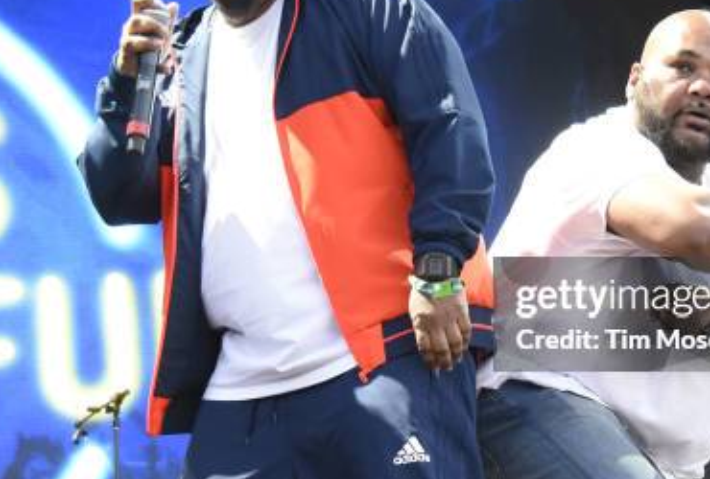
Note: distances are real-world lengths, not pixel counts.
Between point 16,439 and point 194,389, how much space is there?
3116 mm

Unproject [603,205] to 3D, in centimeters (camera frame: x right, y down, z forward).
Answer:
(39, -5, 258)

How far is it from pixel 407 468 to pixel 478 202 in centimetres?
42

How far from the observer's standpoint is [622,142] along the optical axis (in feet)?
8.75

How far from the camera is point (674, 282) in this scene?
2635 mm

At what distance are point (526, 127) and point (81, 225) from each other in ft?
5.77

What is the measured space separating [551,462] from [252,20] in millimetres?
855

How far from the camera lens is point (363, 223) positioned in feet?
8.06

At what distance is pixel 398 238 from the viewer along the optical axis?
249 centimetres

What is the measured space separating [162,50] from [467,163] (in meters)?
0.52

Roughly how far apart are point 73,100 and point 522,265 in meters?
3.40

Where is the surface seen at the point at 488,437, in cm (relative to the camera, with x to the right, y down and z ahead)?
(21, 31, 264)

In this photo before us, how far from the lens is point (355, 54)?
2.59 meters

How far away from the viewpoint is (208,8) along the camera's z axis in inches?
115

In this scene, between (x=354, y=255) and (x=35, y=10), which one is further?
(x=35, y=10)

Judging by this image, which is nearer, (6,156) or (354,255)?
(354,255)

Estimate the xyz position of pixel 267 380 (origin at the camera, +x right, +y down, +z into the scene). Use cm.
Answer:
(-13, 21, 243)

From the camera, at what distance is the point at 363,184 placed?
2.49 meters

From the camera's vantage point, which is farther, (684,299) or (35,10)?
(35,10)

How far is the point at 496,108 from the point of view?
20.8 ft

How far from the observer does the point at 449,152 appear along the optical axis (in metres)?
2.44
